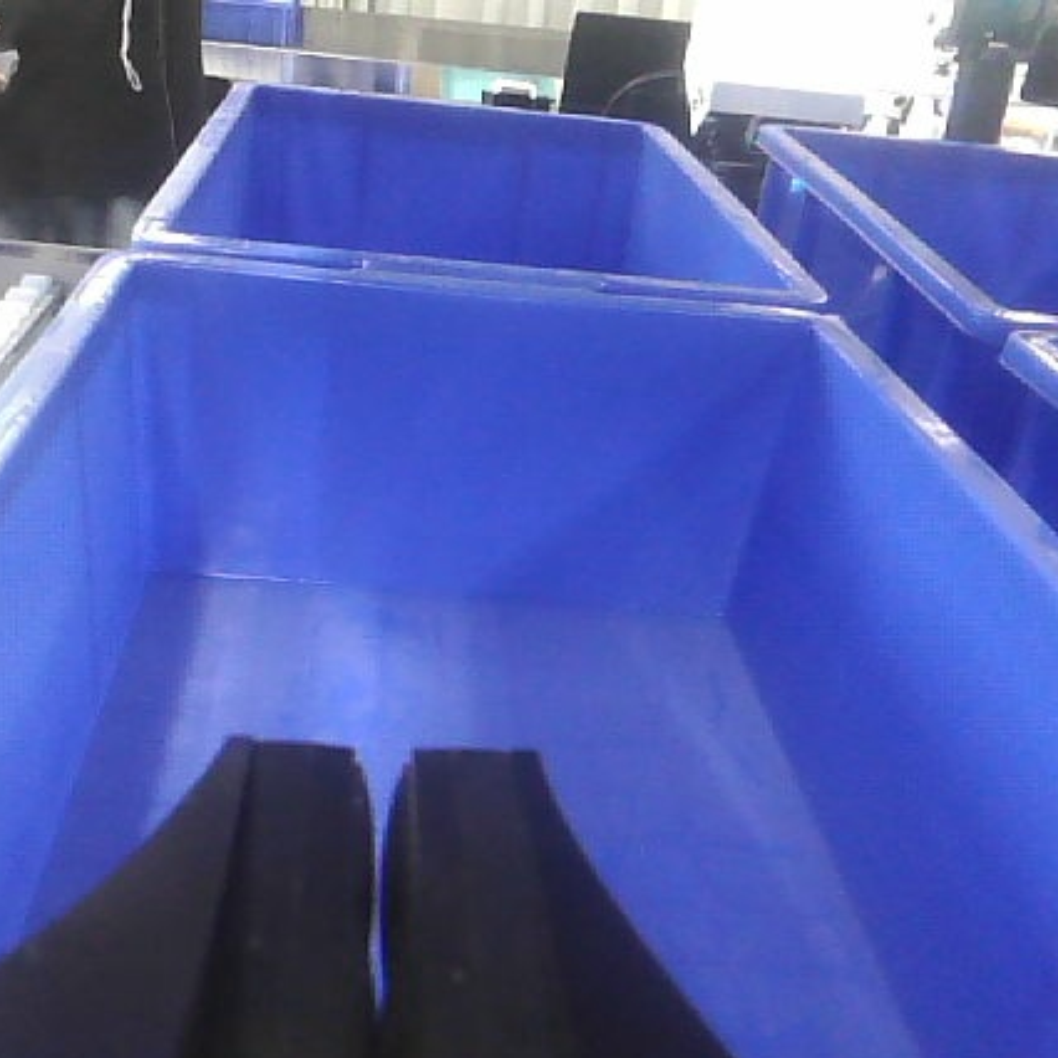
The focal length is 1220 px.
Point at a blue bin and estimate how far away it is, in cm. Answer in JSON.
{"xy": [329, 180], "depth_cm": 99.5}
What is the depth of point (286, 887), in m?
0.093
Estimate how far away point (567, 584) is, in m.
0.631
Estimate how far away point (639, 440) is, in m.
0.595
